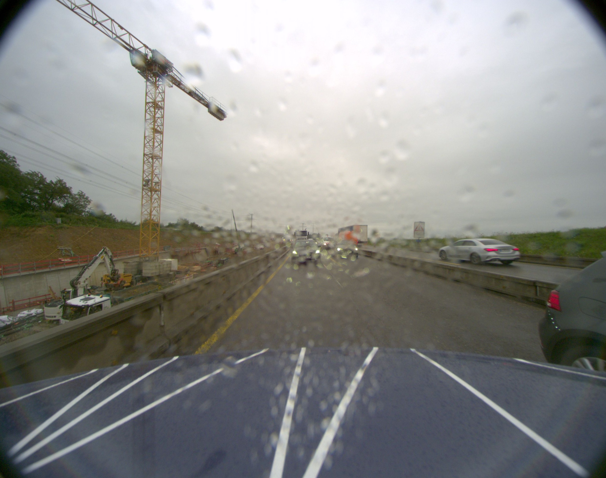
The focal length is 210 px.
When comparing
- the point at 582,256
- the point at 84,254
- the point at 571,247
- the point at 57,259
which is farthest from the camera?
the point at 84,254

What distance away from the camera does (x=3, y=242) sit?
111 ft

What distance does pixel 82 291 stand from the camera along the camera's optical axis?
19.6 meters

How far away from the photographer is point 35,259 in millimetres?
29468

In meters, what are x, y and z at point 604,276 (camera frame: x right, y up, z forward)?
(2.50, -0.29, 1.77)

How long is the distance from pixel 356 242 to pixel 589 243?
1881 cm

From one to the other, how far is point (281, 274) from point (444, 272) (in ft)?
22.0

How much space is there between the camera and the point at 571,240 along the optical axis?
1669 centimetres

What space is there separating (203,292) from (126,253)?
155ft

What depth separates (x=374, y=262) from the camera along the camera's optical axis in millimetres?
14501

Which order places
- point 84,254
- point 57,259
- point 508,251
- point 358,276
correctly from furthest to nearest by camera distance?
point 84,254
point 57,259
point 508,251
point 358,276

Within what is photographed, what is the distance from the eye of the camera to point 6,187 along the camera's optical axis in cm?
3902

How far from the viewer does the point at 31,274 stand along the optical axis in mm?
26442

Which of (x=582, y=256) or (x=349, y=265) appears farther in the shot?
(x=582, y=256)

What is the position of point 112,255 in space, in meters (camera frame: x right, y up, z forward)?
(-20.05, -1.48, 22.24)

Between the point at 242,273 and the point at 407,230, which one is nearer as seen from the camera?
the point at 242,273

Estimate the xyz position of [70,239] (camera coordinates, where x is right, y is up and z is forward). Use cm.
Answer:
(-4161, 39, 3784)

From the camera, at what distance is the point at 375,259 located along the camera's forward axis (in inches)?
619

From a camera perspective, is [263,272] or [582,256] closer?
[263,272]

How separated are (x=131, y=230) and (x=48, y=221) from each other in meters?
15.6

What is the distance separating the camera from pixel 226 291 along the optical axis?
550 cm

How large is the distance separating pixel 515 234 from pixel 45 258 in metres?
62.1

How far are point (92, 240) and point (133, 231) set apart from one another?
13304mm
